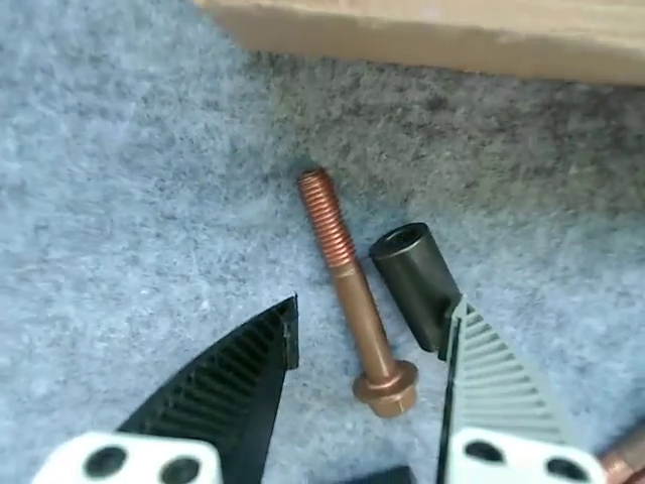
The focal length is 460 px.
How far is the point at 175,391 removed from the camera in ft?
0.294

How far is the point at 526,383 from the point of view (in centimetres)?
9.1

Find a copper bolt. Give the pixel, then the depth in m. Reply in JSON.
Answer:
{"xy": [350, 288], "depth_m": 0.122}

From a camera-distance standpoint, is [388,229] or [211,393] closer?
[211,393]

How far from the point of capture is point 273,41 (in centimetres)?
9.2

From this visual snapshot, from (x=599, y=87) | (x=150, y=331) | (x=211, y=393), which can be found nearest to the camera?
(x=211, y=393)

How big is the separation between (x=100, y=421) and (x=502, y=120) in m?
0.146

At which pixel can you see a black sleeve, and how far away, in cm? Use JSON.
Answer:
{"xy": [410, 270], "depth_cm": 11.6}

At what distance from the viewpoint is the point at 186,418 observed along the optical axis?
0.084 metres

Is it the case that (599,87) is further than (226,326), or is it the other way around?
(226,326)

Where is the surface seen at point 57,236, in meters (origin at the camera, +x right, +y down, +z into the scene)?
(-0.069, 0.000, 0.124)

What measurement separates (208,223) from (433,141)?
0.063 m

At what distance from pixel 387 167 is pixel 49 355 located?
11.2cm

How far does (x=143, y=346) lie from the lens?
0.135 meters

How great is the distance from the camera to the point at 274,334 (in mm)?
112

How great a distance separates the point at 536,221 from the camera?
124 mm

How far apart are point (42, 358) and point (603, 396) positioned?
17.0 cm

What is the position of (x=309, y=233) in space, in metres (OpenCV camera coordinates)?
(-0.001, -0.001, 0.125)

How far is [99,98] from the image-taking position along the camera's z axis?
11.4cm

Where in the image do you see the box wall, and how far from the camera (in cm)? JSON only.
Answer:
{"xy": [434, 35], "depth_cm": 6.9}
